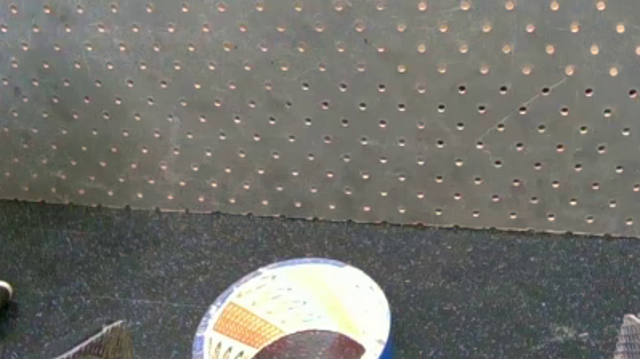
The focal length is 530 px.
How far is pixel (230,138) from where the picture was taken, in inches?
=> around 15.3 in
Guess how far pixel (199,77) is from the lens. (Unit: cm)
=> around 37.3 cm
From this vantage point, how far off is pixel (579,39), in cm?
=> around 29.3 cm
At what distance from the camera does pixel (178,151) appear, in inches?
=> around 16.0 in
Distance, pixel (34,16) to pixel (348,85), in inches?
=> around 9.0 in
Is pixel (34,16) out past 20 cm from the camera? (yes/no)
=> yes
